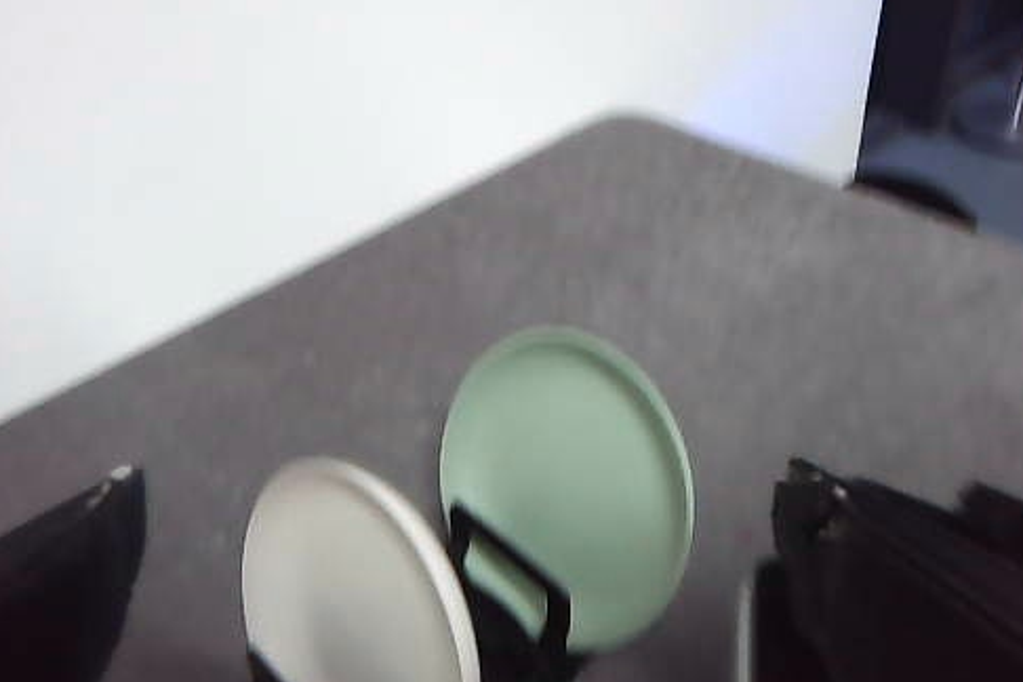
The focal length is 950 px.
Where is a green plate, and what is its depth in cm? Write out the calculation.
Location: (563, 453)
Opposite edges: (474, 366), (676, 585)
Apparent span = √((676 − 474)² + (585 − 366)²) = 298 px
Real span ≈ 19.3 cm
Distance = focal length × real span ÷ apparent span = 950 × 19.3 ÷ 298 = 61.5 cm
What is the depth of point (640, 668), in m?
0.62
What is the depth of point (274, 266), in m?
1.01
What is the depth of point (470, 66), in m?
1.08
